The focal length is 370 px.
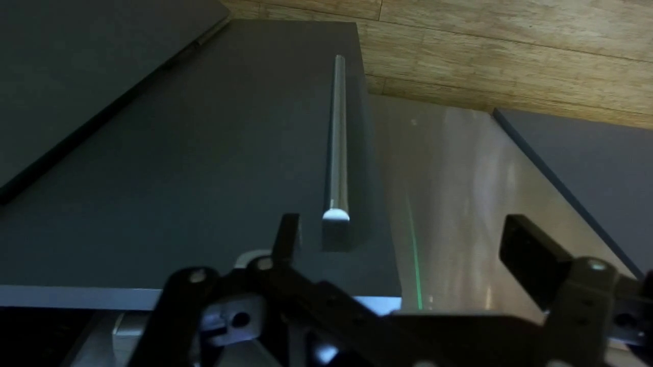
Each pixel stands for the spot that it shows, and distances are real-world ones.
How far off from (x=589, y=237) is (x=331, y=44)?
20.10 inches

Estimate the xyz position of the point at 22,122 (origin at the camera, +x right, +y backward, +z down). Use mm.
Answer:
(-254, -311, -52)

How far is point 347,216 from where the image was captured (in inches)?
9.14

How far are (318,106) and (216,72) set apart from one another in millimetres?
202

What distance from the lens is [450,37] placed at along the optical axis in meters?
0.953

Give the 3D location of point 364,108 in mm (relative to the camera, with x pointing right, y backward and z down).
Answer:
(41, -433, -88)

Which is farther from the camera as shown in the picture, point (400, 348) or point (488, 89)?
point (488, 89)

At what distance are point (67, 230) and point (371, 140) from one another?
0.256 meters

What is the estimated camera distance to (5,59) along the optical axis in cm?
33.8

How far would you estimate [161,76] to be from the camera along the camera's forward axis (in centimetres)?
52.2

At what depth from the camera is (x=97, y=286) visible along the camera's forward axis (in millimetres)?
210

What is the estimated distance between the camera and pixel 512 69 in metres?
0.991

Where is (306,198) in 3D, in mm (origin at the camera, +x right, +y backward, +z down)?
(-17, -281, 10)

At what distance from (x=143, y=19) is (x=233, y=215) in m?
0.451

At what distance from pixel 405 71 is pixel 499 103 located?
284 millimetres

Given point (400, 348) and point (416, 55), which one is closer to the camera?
point (400, 348)

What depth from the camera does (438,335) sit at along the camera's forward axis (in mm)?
88

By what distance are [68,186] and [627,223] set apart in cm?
71.0

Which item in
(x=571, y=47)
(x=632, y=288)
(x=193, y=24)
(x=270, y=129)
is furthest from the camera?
(x=571, y=47)

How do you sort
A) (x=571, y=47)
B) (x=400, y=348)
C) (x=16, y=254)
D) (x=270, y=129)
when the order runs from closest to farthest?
(x=400, y=348), (x=16, y=254), (x=270, y=129), (x=571, y=47)

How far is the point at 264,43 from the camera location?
2.225ft

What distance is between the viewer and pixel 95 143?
351mm
